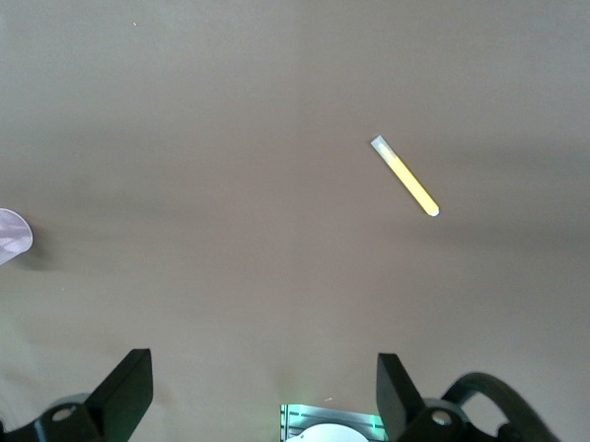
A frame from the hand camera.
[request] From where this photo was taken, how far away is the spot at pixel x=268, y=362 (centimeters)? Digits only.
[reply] 67.2
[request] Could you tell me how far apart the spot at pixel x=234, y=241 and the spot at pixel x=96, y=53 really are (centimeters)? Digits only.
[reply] 32.0
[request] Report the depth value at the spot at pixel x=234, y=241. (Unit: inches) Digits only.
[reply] 23.1
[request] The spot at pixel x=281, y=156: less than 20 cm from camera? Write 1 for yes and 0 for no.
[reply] 0
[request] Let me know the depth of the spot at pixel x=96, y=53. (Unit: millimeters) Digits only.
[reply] 507
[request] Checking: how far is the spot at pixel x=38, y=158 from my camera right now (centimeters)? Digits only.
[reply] 58.2
